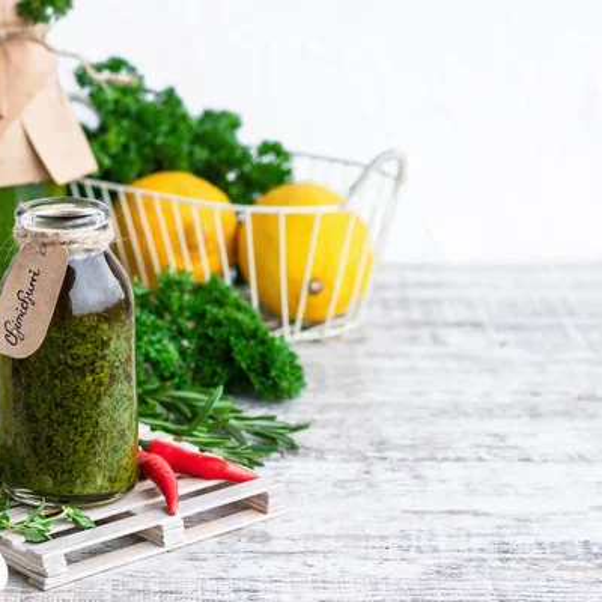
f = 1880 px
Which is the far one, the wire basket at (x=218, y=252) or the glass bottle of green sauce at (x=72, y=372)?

wire basket

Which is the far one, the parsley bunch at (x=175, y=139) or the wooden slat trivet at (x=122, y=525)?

parsley bunch

